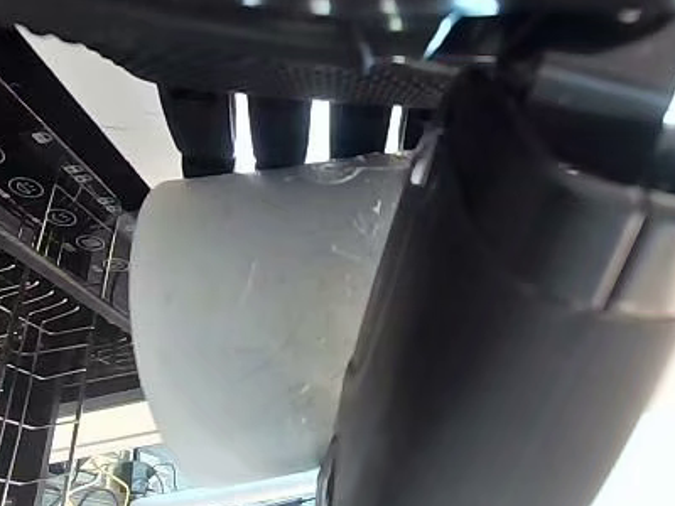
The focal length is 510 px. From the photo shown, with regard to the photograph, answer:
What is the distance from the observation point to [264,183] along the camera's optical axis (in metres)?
0.113

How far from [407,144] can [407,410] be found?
0.078 m

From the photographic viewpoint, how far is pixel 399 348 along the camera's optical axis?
6.2 cm

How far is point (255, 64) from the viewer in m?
0.073

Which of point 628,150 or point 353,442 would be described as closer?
point 628,150

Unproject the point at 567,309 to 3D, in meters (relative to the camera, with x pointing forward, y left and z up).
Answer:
(0.049, -0.023, -0.006)

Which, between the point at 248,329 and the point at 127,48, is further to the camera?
the point at 248,329

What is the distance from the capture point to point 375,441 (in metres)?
0.067

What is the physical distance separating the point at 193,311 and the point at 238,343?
11 mm

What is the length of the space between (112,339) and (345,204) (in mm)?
422

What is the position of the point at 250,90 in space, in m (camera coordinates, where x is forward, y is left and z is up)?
(0.085, 0.015, 0.028)

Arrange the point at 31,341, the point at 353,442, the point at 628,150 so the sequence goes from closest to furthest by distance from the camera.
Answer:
the point at 628,150, the point at 353,442, the point at 31,341

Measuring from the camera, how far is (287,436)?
9.8 centimetres

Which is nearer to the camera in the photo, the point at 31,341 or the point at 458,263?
the point at 458,263

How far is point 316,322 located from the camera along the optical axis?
100 millimetres

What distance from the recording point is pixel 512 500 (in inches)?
2.42

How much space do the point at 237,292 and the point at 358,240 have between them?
2.6cm

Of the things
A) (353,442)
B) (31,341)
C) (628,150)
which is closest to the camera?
(628,150)

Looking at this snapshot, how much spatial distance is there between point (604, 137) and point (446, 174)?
1.6 centimetres

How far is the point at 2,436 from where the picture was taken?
1.418 ft

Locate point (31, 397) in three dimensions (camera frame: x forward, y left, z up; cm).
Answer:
(44.3, 25.0, -11.7)

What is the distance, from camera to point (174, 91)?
0.106 metres

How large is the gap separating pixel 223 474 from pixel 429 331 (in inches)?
2.43
